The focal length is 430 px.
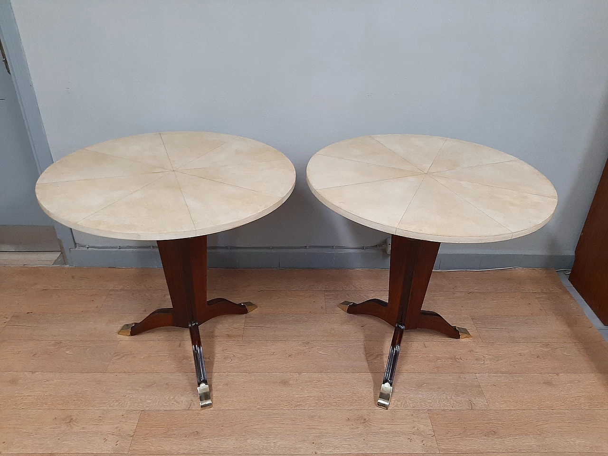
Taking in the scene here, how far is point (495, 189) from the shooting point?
4.47 feet

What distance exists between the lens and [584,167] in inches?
80.0

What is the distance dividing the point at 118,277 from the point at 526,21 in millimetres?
2138

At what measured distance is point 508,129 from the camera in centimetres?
194

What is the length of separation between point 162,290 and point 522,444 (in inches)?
62.5

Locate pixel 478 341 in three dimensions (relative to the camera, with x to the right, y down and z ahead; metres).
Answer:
(0.73, 0.47, 1.81)

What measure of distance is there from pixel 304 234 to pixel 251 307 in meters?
0.45

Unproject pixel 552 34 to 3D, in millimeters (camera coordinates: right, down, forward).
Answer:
(1002, -779, 1753)

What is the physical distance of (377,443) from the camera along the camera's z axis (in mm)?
1414

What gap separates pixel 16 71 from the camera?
1787 millimetres

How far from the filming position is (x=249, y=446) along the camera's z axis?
140 centimetres

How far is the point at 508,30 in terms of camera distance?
5.73 feet

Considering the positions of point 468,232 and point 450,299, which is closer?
point 468,232

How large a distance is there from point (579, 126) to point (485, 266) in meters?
0.77

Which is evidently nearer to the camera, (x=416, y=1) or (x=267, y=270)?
(x=416, y=1)

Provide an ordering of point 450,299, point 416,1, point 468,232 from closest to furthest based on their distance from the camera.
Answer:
1. point 468,232
2. point 416,1
3. point 450,299

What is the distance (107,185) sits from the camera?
1.34 m

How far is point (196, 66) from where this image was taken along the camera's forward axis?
5.89 ft

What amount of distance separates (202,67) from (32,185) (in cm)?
115

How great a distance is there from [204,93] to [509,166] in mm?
1239

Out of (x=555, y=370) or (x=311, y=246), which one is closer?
(x=555, y=370)

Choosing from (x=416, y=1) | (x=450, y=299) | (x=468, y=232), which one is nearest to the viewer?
(x=468, y=232)

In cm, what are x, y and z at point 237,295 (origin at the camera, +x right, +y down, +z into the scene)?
(-31, 32, 205)
